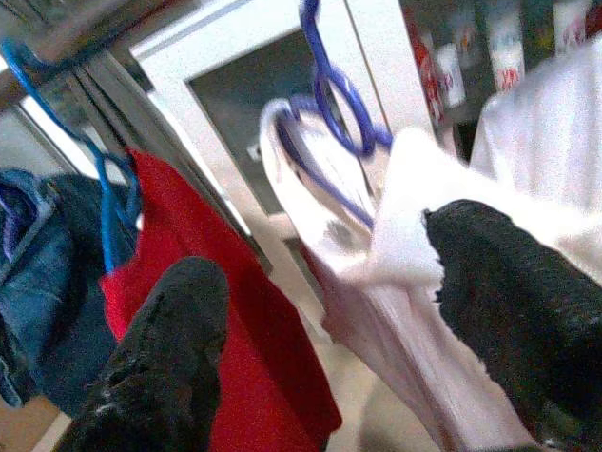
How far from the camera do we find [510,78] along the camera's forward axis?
0.599m

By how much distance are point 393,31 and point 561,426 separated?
0.562 meters

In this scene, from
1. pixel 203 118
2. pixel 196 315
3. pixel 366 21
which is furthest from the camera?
pixel 203 118

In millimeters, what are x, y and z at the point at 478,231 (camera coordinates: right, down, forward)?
(38, 1, 83)

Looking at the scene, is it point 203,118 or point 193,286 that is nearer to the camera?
point 193,286

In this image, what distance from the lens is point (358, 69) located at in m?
0.575

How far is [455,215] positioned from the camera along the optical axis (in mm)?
94

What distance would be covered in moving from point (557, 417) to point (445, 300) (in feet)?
0.131

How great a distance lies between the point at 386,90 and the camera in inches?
23.06

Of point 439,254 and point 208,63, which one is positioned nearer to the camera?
point 439,254

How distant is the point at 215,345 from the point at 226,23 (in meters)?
0.612

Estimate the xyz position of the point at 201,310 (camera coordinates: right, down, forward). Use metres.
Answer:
(-0.022, 0.019, 0.085)

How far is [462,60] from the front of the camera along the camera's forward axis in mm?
602

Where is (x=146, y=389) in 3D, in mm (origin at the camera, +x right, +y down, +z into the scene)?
(-24, 26, 60)

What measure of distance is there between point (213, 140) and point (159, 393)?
2.436ft

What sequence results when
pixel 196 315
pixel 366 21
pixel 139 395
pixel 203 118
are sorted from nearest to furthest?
pixel 139 395, pixel 196 315, pixel 366 21, pixel 203 118

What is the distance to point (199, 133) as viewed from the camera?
2.485ft

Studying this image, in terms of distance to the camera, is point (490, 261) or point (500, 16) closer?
point (490, 261)

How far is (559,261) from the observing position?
7.1 cm

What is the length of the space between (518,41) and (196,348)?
0.674 m

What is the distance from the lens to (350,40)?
1.803ft

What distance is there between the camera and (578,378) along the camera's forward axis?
0.061m

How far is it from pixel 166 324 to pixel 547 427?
6.9 cm
